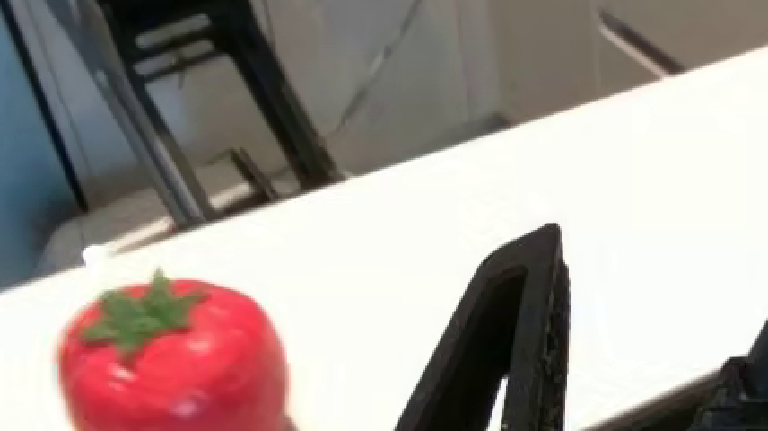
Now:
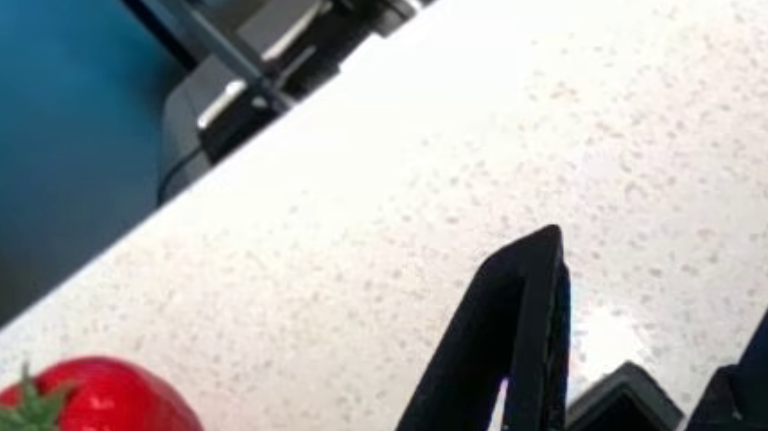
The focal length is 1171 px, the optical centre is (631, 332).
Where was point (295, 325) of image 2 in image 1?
[367, 332]
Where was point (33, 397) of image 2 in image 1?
[154, 296]
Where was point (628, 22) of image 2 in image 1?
[699, 179]
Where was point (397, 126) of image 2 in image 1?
[481, 206]
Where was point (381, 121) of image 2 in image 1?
[466, 199]
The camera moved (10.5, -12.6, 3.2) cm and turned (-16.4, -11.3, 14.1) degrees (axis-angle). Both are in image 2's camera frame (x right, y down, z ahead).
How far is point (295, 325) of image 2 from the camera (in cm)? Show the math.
Match in image 1: (367, 332)
Lens distortion: small
With the camera's turn undone = (367, 332) rotated by (16.4, 11.3, -14.1) degrees = (563, 32)
Disparity in y = 32 − 325 = -293 px
Pixels from centre = 32 − 332 = -300 px
Depth = (focal length × move down − pixels from centre × move ahead) / disparity = (1171 × (-12.6) − (-300) × 3.2) / (-293) = (-14754.6 − (-960)) / (-293) = -13794.6 / (-293) = 47.1 cm
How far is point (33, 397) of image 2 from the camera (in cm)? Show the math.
Match in image 1: (154, 296)
Lens distortion: small
With the camera's turn undone = (154, 296) rotated by (16.4, 11.3, -14.1) degrees = (358, 53)
Disparity in y = 53 − 397 = -344 px
Pixels from centre = 53 − 332 = -279 px
Depth = (focal length × move down − pixels from centre × move ahead) / disparity = (1171 × (-12.6) − (-279) × 3.2) / (-344) = (-14754.6 − (-892.8)) / (-344) = -13861.8 / (-344) = 40.3 cm
